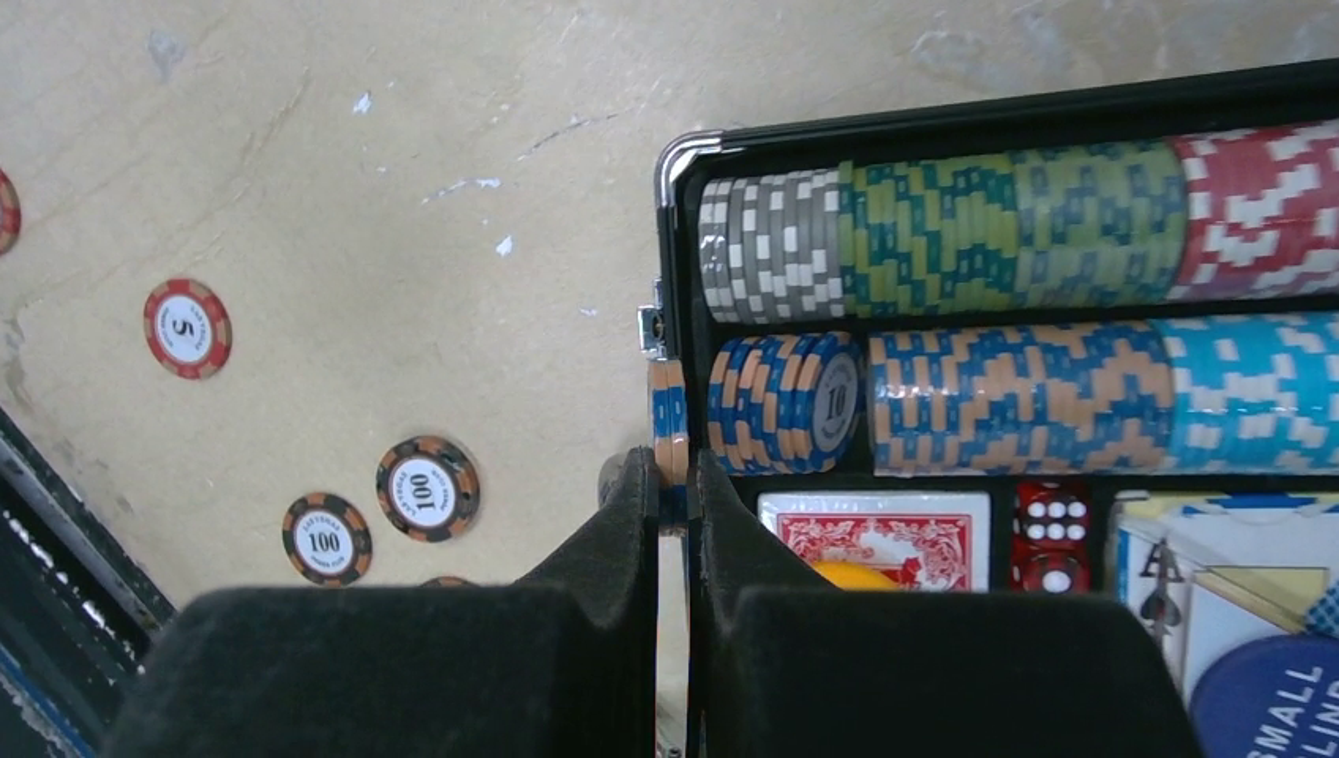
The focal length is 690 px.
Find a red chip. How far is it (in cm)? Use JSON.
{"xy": [1262, 172], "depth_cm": 14.6}
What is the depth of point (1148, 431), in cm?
15.9
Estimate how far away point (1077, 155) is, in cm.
15.8
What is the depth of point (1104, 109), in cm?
16.1
